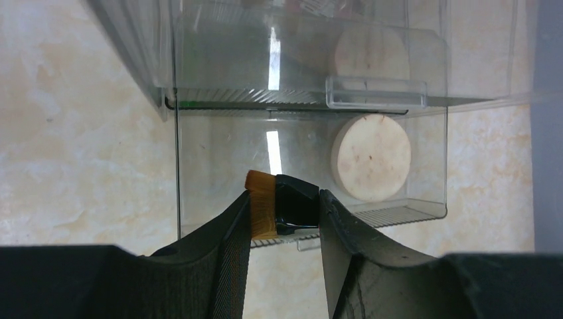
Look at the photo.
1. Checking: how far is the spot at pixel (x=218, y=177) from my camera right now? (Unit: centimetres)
29.7
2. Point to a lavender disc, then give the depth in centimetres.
no lavender disc visible
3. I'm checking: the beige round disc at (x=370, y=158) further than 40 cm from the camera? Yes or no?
no
